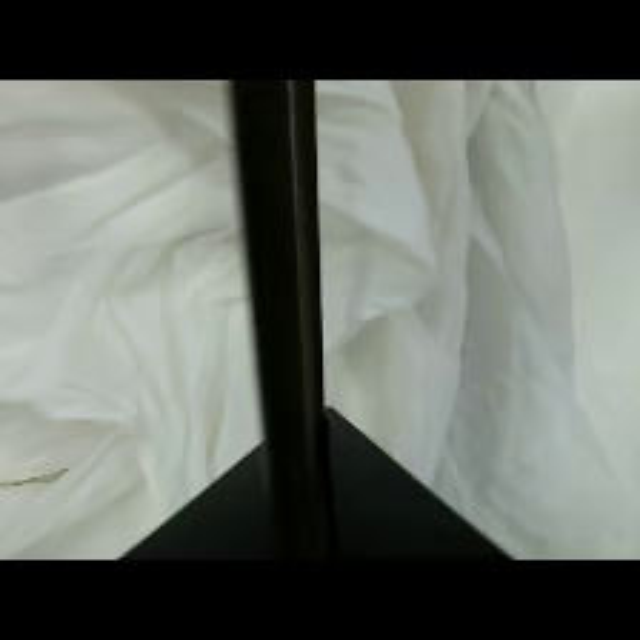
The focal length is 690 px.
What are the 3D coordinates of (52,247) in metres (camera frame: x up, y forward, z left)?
(0.025, 0.205, 0.073)

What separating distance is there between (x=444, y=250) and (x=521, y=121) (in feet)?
0.277

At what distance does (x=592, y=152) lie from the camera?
30.4cm

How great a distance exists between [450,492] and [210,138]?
17.3 centimetres

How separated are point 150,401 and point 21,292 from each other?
0.050 meters

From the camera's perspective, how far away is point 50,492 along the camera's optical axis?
0.707ft

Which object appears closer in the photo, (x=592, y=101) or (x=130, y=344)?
(x=130, y=344)

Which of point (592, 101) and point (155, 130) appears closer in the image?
point (155, 130)

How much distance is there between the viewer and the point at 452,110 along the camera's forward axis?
0.250 m

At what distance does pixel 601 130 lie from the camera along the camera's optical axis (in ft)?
1.000

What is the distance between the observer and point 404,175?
229 millimetres

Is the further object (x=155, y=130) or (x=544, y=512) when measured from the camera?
(x=544, y=512)

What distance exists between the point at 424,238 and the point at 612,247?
12.1 cm

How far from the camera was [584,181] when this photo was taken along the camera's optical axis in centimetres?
30.2

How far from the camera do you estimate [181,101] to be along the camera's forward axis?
0.201 metres

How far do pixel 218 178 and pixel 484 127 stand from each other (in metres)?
0.133

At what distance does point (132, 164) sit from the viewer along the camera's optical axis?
205 millimetres

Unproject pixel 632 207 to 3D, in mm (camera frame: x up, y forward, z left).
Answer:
(56, 309, -151)

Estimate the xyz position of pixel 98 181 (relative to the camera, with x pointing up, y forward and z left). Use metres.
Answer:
(0.045, 0.205, 0.060)

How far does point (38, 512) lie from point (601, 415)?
0.234 m

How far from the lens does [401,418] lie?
248 mm
